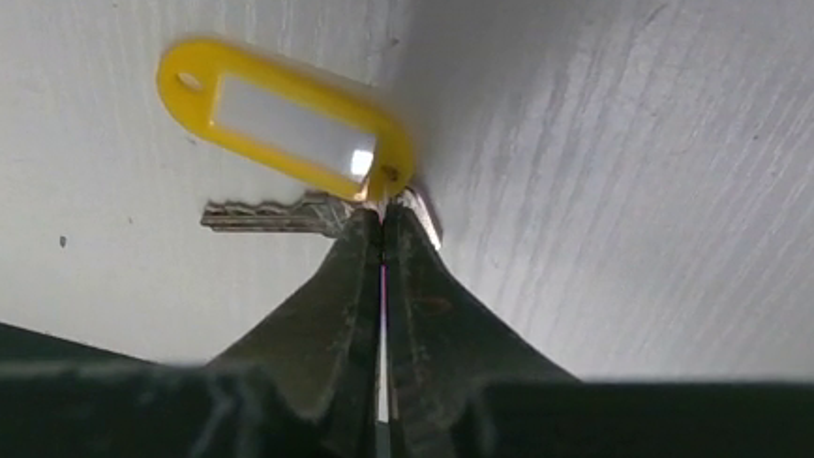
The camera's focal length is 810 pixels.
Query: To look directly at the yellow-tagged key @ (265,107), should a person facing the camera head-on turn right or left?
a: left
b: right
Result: b: right
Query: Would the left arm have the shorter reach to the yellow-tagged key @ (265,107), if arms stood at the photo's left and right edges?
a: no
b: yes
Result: b: yes
